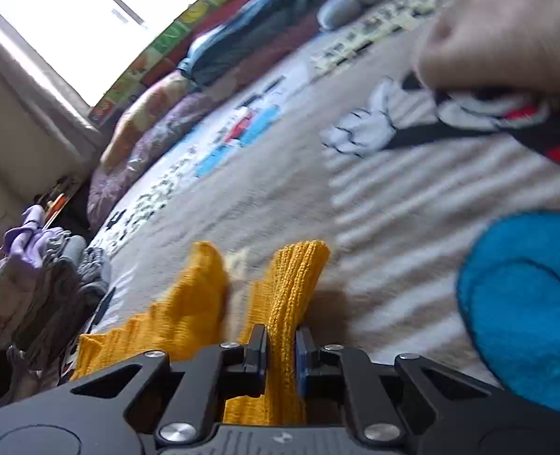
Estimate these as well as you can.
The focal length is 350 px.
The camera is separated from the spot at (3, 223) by 174 cm.
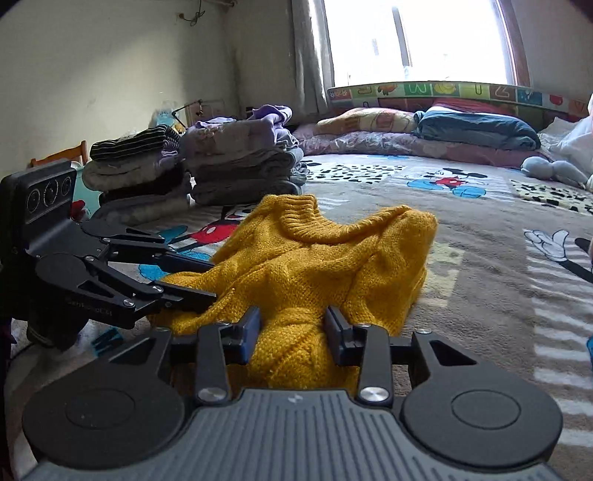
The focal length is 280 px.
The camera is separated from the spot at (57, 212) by 17 cm.
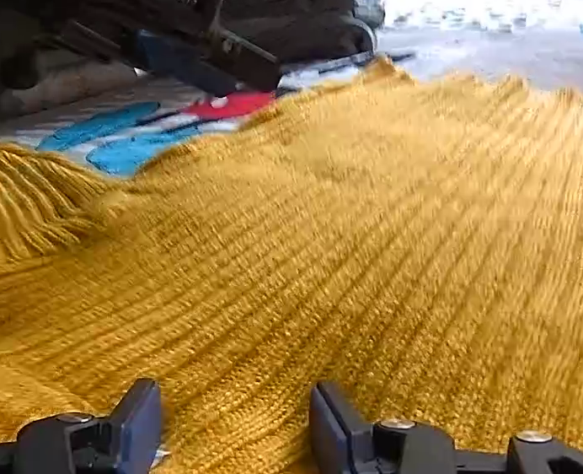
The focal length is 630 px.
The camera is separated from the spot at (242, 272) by 21 cm.
